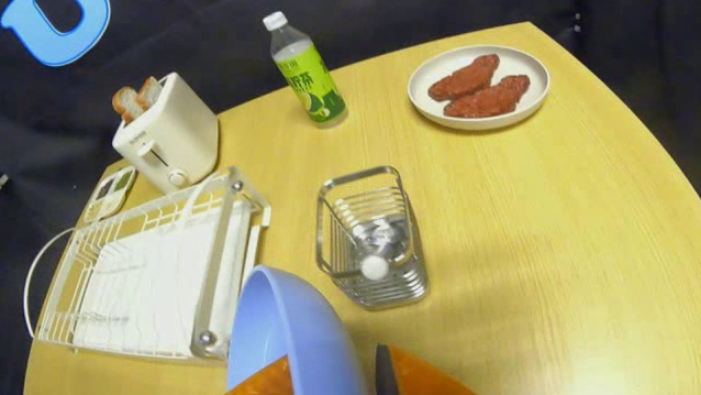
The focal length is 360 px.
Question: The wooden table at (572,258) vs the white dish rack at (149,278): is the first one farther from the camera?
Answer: No.

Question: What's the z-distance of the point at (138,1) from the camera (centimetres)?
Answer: 52.9 cm.

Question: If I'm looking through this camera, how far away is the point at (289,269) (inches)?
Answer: 15.4 in.

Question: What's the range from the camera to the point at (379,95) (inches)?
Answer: 21.9 in.

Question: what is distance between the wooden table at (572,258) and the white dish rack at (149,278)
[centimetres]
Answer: 52.0 cm.

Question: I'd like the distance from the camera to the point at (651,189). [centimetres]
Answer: 27.3 cm.

